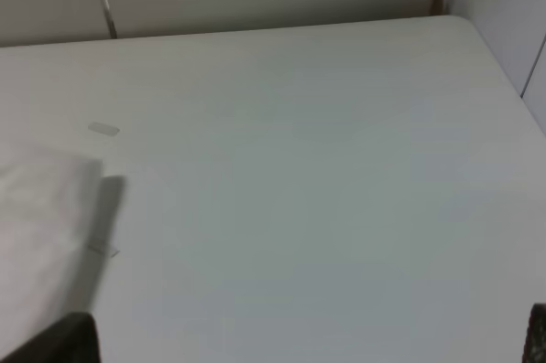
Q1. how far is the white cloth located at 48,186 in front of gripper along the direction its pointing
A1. Around 34.7 centimetres to go.

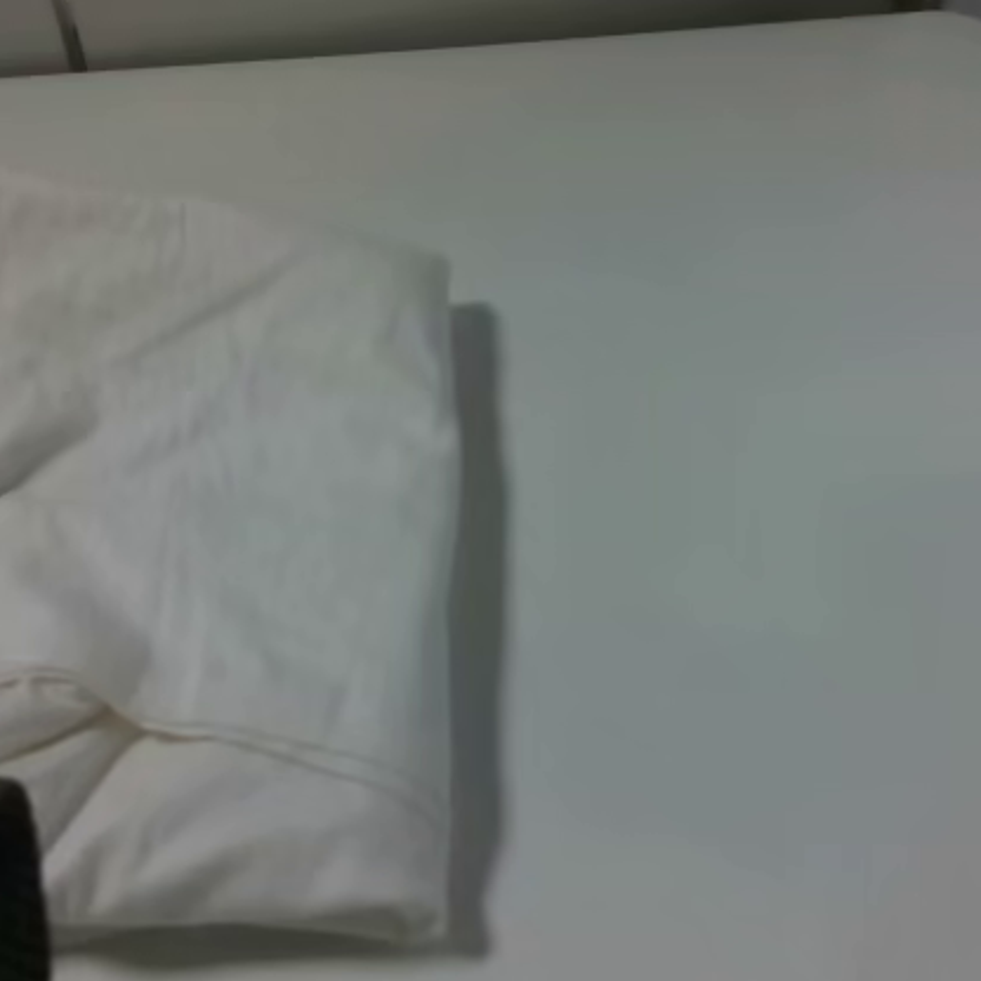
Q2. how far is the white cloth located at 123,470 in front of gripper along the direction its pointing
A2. Around 31.5 centimetres to go.

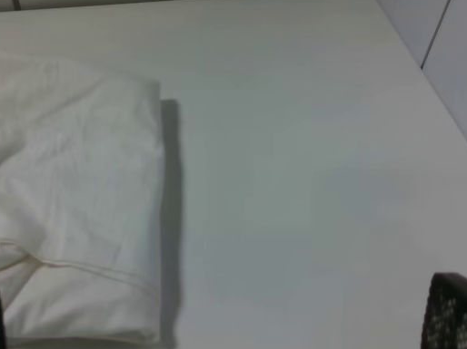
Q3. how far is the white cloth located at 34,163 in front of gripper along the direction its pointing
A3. Around 31.7 centimetres to go.

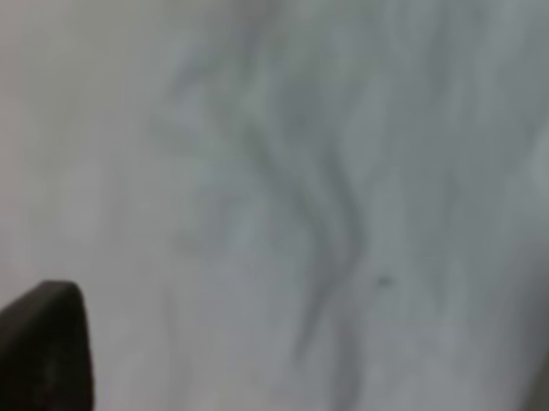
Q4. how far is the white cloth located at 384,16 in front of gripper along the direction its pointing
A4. Around 16.8 centimetres to go.

